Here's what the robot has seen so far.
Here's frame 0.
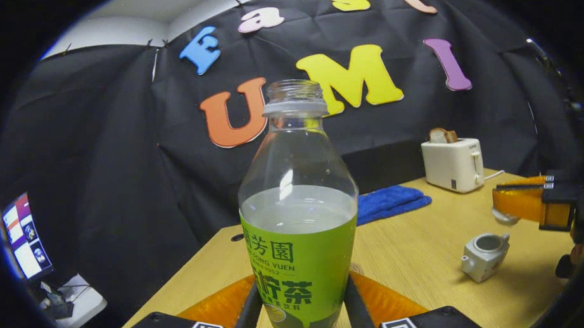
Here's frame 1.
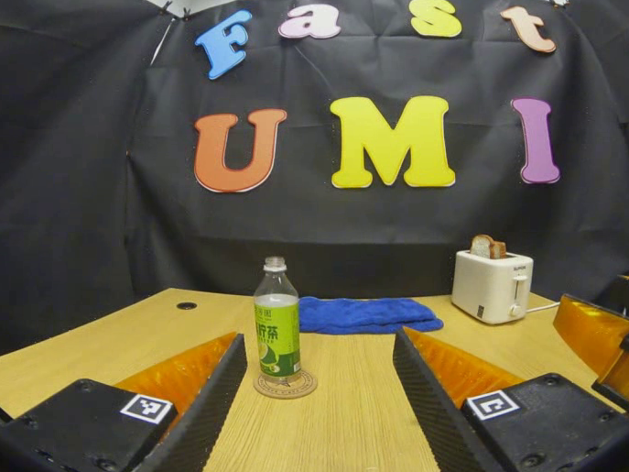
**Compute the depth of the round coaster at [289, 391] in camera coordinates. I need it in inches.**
12.9 inches from the camera.

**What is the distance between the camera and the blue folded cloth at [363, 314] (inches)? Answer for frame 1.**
22.9 inches.

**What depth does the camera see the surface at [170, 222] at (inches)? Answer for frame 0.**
That's 27.3 inches.

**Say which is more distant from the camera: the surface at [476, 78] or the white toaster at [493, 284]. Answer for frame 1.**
the surface at [476, 78]

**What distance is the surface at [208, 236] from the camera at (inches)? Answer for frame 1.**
It's 31.2 inches away.

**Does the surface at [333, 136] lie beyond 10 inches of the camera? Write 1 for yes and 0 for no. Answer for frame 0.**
1

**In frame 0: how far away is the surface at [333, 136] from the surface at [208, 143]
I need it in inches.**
About 18.0 inches.

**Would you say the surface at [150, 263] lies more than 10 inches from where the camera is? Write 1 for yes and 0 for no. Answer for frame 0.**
1

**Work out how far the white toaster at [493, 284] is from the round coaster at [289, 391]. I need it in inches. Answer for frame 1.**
Close to 16.3 inches.

